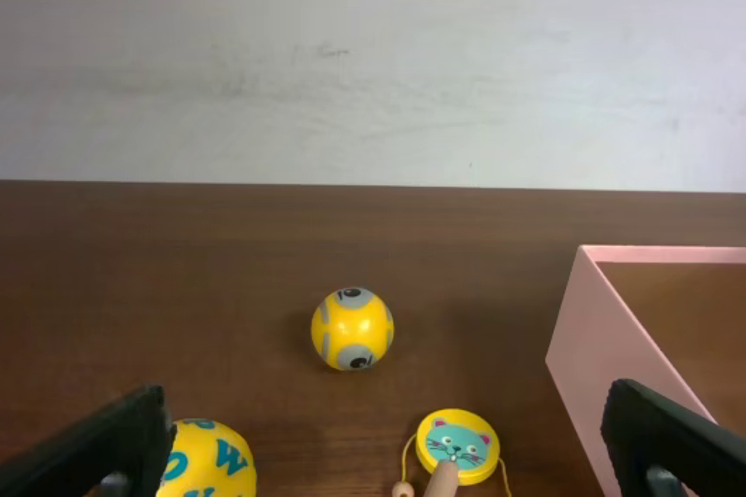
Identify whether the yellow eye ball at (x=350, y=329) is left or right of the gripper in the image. Left, judging by the image.
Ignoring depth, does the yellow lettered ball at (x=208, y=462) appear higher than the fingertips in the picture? No.
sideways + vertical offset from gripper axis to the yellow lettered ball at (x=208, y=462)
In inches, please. Shift 3.3 in left and 4.3 in down.
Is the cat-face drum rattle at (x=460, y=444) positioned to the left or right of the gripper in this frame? Right, that's it.
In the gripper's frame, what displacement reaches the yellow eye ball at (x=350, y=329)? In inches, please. Shift 1.1 in left, 4.4 in down and 7.0 in forward.
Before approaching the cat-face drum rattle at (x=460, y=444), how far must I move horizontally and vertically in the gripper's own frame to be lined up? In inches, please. Go 1.6 in right and 6.0 in down.
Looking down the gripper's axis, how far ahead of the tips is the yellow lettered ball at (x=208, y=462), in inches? Still 2.8 in.
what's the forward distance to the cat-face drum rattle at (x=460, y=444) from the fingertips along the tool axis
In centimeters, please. About 12.1 cm.
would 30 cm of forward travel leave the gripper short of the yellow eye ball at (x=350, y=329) no
